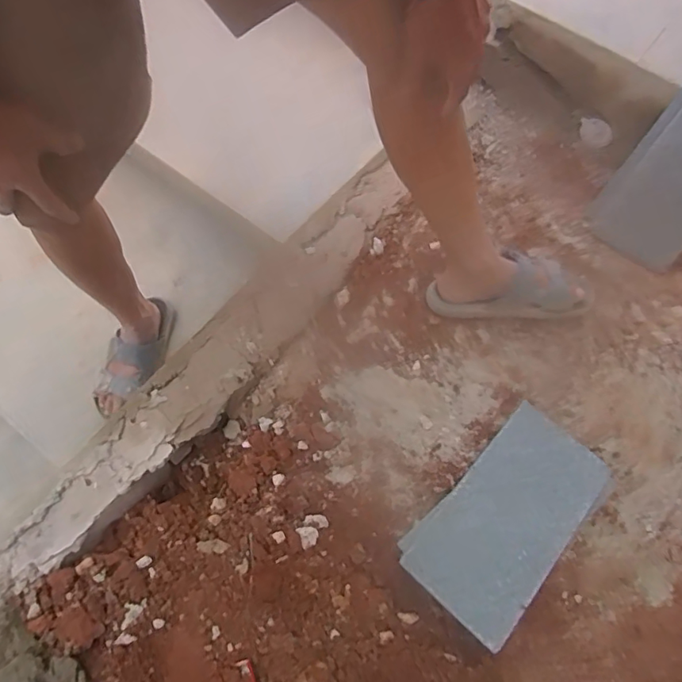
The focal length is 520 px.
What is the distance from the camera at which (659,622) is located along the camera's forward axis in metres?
0.70

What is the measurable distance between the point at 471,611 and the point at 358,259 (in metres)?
0.56

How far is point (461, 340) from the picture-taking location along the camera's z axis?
84.3cm

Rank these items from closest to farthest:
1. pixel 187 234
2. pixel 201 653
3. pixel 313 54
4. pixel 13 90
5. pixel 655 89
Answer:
pixel 13 90 → pixel 201 653 → pixel 655 89 → pixel 313 54 → pixel 187 234

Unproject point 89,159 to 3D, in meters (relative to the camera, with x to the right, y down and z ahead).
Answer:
(-0.272, -0.197, 0.563)

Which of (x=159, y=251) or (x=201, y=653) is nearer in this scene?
(x=201, y=653)

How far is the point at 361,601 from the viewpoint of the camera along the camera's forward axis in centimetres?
67.7

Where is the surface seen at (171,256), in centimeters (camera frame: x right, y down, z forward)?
(-35.7, -17.8, 109.5)

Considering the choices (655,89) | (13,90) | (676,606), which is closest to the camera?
(13,90)

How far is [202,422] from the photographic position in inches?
30.06

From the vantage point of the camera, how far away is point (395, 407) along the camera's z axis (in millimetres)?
792

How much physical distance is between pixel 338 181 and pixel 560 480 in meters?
0.68

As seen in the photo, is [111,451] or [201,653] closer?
[201,653]

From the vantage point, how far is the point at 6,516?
39.59 inches

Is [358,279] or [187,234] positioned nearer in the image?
[358,279]

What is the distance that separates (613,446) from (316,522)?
0.45 metres

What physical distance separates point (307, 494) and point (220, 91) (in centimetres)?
76.9

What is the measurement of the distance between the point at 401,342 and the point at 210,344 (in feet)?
1.00

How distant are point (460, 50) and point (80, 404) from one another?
0.83 m

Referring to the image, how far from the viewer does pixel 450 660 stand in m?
0.65

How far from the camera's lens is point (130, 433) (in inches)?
29.59

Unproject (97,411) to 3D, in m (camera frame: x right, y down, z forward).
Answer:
(-0.439, 0.126, 0.937)

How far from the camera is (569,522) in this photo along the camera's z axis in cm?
70.6
